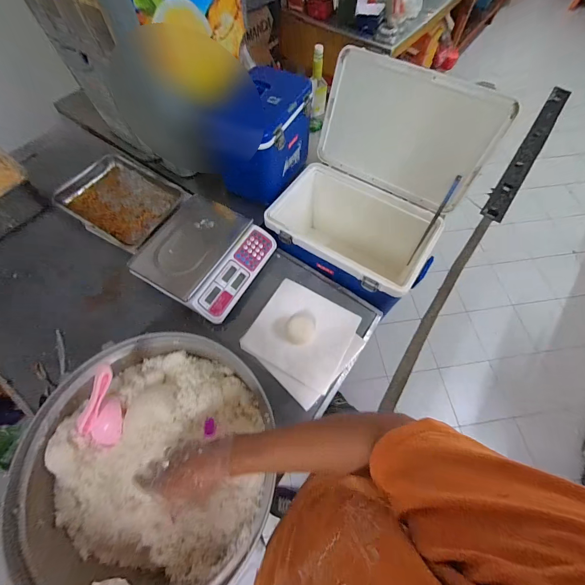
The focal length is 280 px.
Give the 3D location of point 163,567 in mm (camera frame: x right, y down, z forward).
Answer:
(-245, 524, 526)

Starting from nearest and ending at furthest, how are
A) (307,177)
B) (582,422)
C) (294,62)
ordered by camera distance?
(307,177) < (582,422) < (294,62)

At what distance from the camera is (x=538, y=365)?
153.9 cm

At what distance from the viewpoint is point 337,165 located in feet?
3.151

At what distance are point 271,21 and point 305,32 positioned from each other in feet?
0.761

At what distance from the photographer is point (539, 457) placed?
1.336m

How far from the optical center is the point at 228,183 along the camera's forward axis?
3.126 ft

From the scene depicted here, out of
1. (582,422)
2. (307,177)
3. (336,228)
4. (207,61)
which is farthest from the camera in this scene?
(582,422)

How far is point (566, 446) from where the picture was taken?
4.431 ft

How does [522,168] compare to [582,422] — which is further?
[522,168]

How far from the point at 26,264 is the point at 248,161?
963 mm

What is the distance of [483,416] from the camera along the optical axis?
4.753ft

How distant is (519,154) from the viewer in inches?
84.88

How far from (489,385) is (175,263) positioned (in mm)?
1705

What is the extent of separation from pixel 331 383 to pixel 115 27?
3.358ft

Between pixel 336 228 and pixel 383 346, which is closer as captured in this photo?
pixel 336 228

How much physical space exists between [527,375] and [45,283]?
241.4cm

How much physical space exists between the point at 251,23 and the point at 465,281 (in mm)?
1945

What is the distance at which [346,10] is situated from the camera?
58.68 inches

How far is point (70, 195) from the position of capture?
979mm

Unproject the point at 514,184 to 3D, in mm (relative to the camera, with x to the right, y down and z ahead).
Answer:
(1705, -826, 2123)

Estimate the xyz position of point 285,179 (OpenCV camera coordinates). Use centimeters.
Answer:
(-2.5, -39.1, 95.8)

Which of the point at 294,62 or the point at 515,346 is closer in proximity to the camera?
the point at 515,346
